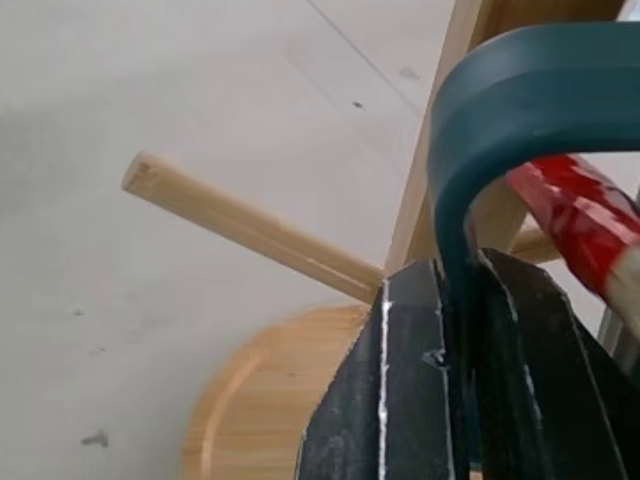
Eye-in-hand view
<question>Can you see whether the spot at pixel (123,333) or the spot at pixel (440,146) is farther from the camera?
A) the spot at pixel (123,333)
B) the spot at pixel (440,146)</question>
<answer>A)</answer>
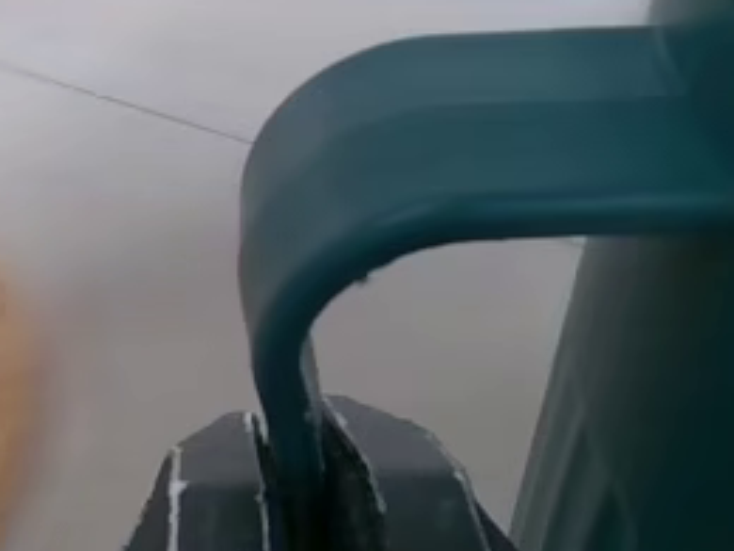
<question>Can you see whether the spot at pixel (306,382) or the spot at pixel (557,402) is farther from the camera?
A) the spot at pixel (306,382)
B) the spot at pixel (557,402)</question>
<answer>B)</answer>
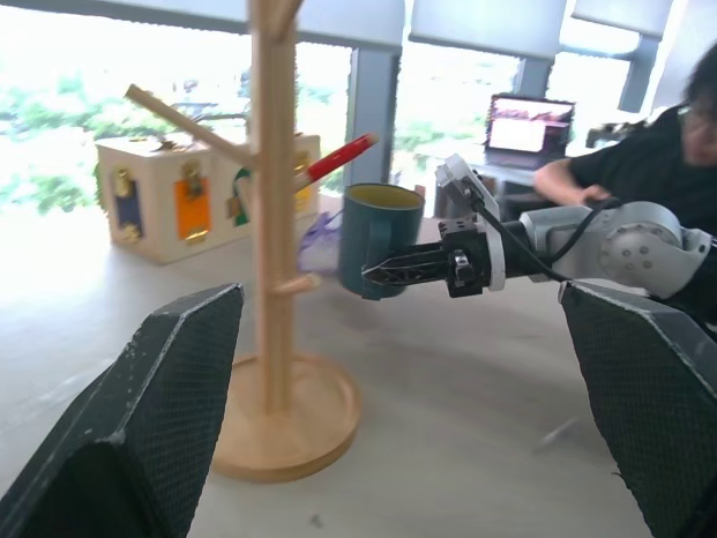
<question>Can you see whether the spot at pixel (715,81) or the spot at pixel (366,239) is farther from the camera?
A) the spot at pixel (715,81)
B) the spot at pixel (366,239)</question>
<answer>A)</answer>
